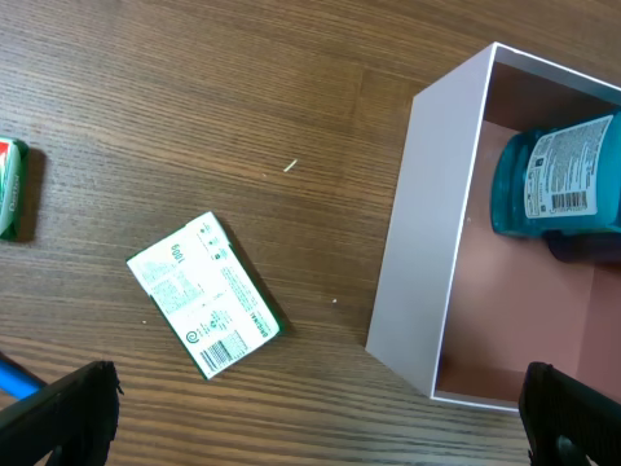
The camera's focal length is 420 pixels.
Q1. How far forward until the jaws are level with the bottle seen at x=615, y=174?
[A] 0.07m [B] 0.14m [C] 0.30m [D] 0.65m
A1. B

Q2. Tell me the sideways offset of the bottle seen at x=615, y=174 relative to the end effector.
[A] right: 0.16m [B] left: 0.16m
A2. A

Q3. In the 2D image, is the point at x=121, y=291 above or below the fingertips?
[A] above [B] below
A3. A

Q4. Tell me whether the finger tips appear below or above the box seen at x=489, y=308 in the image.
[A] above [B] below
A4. B

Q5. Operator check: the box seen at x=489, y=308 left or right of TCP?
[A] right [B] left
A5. A

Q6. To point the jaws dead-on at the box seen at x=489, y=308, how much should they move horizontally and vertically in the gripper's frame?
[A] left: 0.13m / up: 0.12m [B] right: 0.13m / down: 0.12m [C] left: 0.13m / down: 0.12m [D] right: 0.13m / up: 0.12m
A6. B

